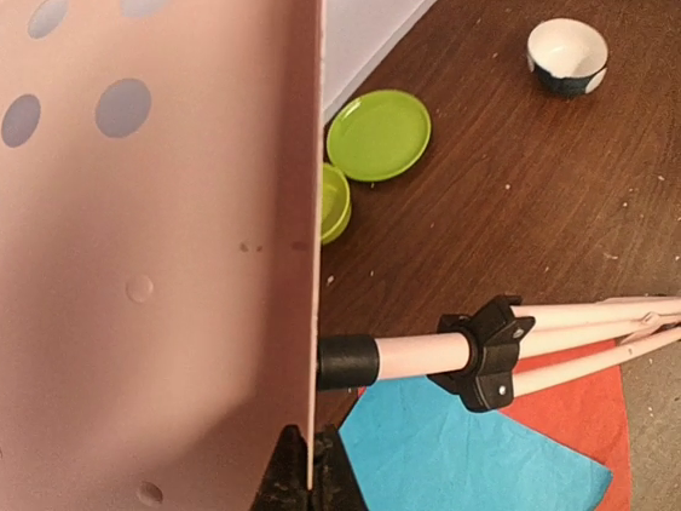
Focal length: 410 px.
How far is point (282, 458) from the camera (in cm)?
7.5
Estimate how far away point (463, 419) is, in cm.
38.1
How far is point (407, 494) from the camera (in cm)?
37.2
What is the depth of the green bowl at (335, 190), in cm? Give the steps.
Actual size ≈ 8.9 cm
Edges: (335, 239), (337, 170)
Size in pixels = √((337 − 335)² + (239 − 170)²) = 69 px
Depth = focal length × actual size / size in pixels = 410 × 8.9 / 69 = 52.9 cm
